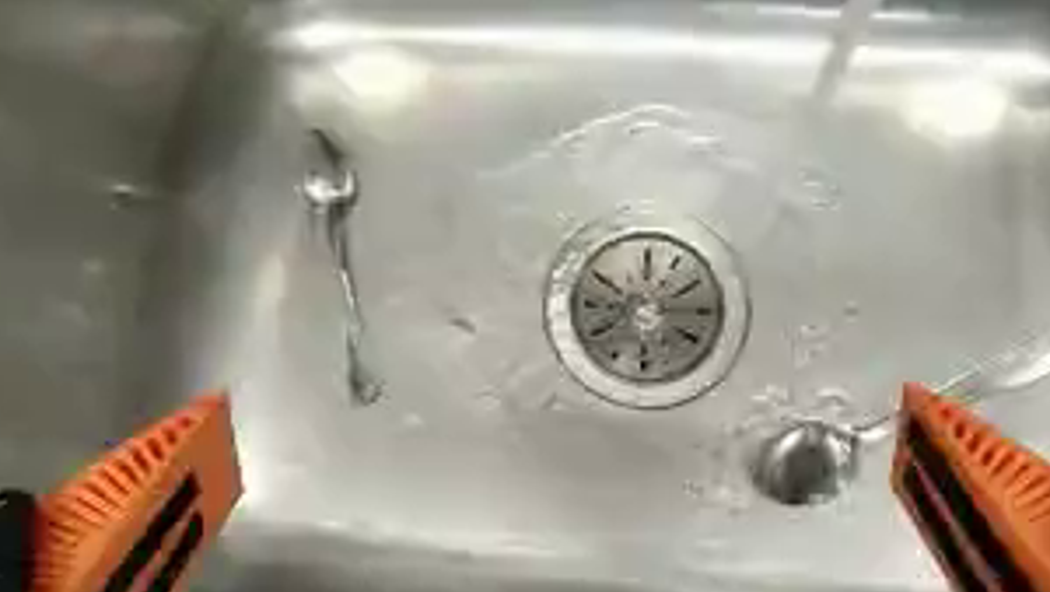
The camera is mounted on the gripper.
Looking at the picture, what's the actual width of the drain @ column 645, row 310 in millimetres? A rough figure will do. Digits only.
107

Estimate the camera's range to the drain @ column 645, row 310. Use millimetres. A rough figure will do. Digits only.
447

